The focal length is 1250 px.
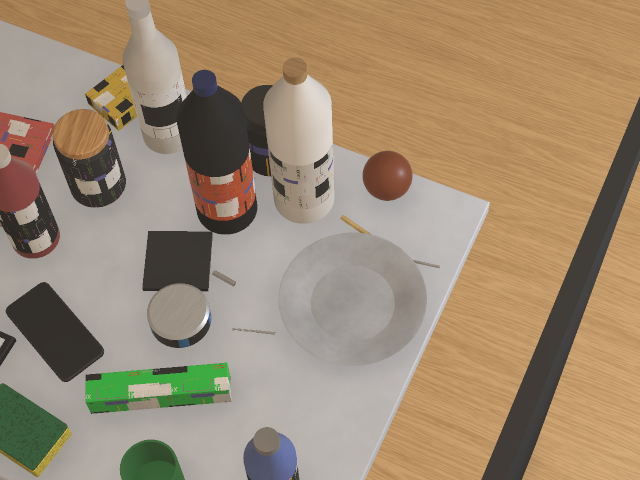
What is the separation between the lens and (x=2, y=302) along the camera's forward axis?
1.738 meters

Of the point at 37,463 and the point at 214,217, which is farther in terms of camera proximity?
the point at 214,217

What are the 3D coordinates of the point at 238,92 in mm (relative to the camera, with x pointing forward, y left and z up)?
(2950, 193, 349)

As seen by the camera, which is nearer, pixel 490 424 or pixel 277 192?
pixel 277 192

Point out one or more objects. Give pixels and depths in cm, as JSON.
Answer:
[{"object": "plate", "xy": [352, 299], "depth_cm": 172.2}, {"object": "box", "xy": [113, 99], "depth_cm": 186.7}]

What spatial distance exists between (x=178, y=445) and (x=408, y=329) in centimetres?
34.2

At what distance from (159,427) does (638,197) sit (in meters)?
1.505

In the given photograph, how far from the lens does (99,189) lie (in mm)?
1763

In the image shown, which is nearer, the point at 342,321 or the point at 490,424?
the point at 342,321

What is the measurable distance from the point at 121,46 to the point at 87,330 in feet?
4.778

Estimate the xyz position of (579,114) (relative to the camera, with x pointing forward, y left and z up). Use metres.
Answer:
(2.894, -0.602, 0.291)

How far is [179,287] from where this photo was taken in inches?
67.04

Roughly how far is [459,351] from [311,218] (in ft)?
3.043

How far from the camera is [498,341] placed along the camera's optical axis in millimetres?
2621

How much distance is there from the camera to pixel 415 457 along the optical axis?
2502mm

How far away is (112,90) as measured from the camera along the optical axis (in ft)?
6.153

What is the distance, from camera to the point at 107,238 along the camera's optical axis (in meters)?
1.783

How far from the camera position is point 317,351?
65.71 inches
